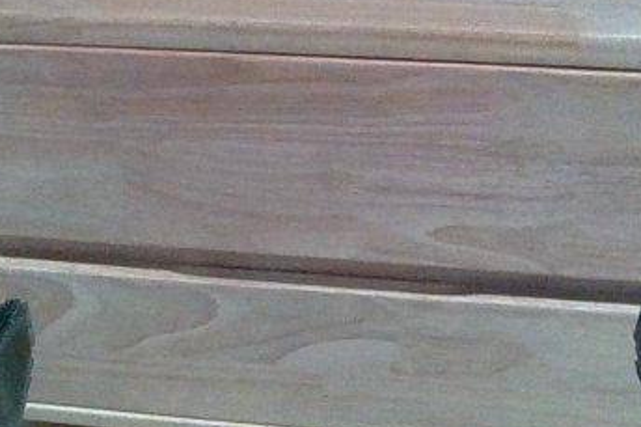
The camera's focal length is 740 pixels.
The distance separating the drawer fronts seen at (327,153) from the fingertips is 0.310 metres.
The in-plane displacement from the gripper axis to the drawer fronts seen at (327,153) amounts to 0.023 metres right and 0.131 metres down.
